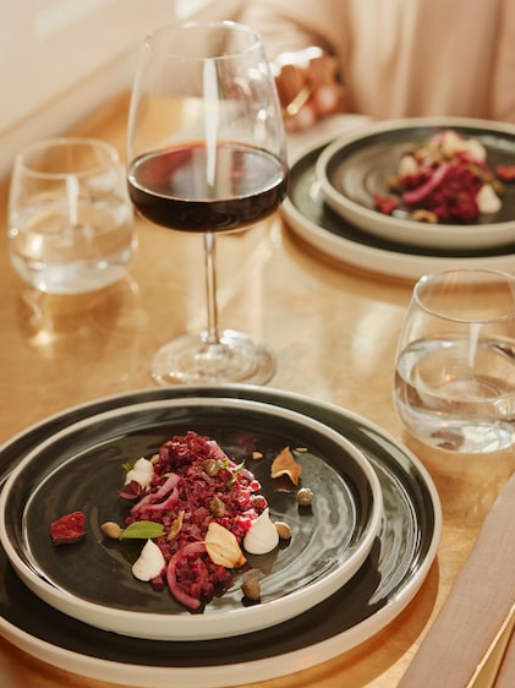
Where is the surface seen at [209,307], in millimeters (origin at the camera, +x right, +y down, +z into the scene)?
(-45, -34, 1100)

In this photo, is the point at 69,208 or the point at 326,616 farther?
the point at 69,208

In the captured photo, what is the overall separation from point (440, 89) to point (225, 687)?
5.02ft

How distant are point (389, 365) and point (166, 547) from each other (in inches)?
14.8

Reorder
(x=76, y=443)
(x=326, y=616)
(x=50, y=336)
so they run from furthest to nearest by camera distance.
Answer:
(x=50, y=336) > (x=76, y=443) > (x=326, y=616)

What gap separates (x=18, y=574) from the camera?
792mm

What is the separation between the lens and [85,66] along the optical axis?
1.66m

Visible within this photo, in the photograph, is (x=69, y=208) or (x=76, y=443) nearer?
(x=76, y=443)

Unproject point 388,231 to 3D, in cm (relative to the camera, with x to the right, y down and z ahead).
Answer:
(15, -12, 128)

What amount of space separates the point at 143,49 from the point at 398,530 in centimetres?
48

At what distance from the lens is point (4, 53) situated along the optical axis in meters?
1.46

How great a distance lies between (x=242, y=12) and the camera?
97.1 inches

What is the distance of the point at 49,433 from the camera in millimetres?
955

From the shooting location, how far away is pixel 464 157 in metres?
1.37

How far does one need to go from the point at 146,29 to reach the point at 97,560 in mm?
1252

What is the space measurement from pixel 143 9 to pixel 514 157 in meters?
0.71

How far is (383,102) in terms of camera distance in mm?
2156

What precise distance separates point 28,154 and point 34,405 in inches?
13.2

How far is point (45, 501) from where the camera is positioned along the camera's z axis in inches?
33.9

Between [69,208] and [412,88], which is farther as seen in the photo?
[412,88]

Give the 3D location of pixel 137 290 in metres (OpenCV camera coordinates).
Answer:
(-0.13, -0.06, 1.24)

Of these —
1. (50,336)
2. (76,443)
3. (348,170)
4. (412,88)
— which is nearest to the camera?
(76,443)

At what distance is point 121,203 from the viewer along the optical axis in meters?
1.22
